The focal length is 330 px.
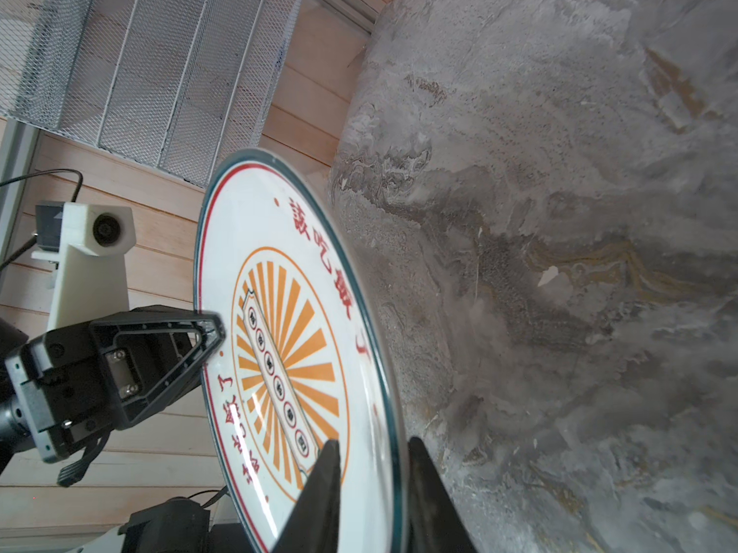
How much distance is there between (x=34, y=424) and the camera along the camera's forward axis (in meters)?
0.184

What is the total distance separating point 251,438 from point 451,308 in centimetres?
14.8

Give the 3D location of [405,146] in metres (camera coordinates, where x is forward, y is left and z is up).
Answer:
(0.359, -0.039, 0.134)

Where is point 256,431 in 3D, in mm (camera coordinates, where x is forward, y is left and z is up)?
(186, 63, -81)

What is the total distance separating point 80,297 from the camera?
0.711ft

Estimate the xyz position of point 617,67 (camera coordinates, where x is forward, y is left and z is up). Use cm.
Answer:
(16.9, -13.0, 10.3)

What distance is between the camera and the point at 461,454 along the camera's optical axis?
0.197 metres

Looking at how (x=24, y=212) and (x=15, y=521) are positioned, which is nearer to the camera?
(x=24, y=212)

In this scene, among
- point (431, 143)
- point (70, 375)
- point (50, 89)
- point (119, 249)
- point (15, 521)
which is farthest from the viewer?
point (15, 521)

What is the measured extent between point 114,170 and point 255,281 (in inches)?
21.29

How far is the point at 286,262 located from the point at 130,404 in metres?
0.152

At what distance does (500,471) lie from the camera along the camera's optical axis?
17.2 cm

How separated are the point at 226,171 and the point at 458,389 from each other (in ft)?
0.585

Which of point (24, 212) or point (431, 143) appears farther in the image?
point (24, 212)

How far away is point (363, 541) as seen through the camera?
0.094m

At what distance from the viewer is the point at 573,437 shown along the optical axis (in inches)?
5.77

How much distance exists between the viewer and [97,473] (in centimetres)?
60.3

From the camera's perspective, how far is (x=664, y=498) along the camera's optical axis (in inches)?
4.60

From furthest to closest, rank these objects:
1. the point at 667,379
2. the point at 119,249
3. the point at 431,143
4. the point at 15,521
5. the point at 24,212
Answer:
the point at 15,521
the point at 24,212
the point at 431,143
the point at 119,249
the point at 667,379

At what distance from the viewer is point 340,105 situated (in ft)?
2.147

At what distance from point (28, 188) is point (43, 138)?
7.4cm

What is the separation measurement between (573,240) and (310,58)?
2.029 ft
